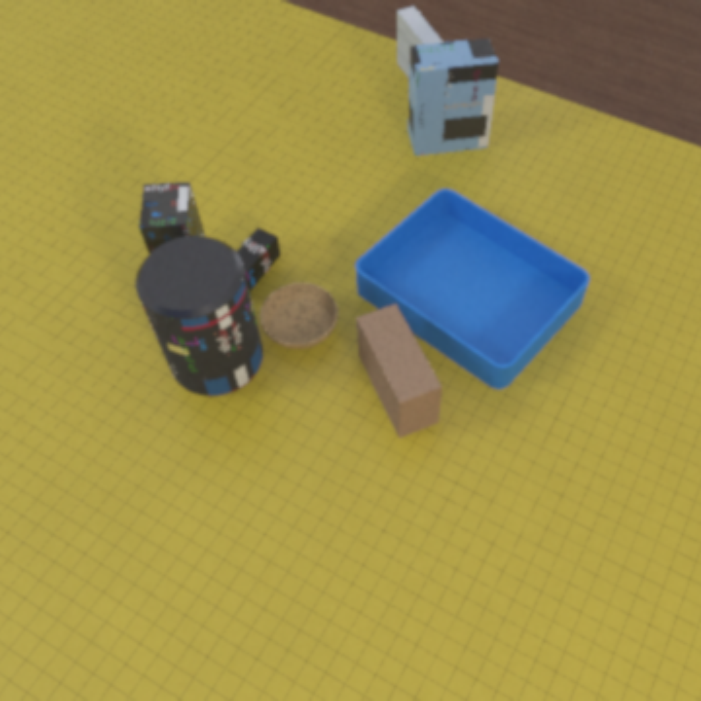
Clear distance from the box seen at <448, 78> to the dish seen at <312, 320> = 19.4cm
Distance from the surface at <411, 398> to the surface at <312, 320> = 13.9cm
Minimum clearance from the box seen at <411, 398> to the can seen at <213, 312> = 7.6cm
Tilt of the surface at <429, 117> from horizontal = 90°
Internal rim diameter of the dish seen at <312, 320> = 6.0cm
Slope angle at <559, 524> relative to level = 0°
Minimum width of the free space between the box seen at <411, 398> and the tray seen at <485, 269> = 1.7cm
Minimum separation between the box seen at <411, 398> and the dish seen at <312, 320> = 2.6cm
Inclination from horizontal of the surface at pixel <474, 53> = 0°
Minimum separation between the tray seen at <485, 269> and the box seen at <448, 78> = 7.9cm
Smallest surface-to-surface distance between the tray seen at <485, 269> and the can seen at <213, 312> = 9.3cm
